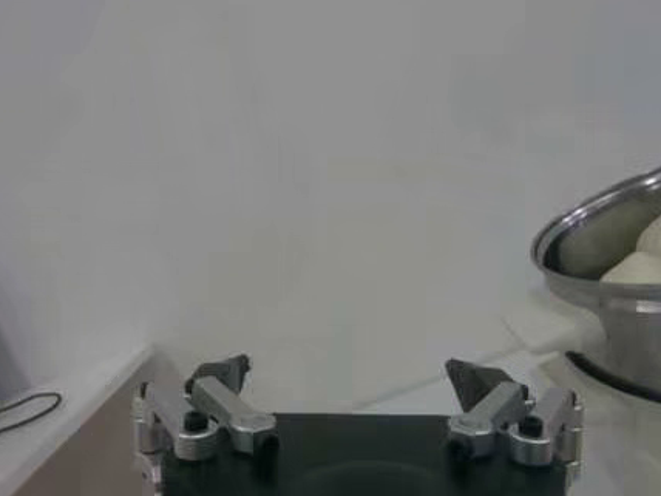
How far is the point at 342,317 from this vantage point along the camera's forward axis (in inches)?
28.52

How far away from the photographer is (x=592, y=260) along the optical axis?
0.43 m

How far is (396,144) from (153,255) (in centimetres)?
37.7

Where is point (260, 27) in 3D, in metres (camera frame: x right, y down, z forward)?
(-0.092, -0.289, 0.661)

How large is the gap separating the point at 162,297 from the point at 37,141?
28.2cm

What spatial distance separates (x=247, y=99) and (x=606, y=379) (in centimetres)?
53.7

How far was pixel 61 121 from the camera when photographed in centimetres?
70.6

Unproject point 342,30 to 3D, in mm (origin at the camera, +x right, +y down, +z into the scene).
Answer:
(15, -281, 652)

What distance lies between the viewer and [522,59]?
638 mm

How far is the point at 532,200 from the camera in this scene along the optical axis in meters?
0.67

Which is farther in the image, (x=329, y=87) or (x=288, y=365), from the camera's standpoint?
(x=288, y=365)

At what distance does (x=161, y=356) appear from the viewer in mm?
757

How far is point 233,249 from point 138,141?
200 mm

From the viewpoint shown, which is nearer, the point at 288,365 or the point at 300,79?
the point at 300,79

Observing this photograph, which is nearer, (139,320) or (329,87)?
(329,87)

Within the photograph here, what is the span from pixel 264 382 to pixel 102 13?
560 millimetres

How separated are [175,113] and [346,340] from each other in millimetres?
396

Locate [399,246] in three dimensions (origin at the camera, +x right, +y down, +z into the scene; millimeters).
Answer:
(94, -2, 699)

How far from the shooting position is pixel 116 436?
0.78 m

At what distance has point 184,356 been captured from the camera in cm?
75.3

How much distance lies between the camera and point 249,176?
0.70m
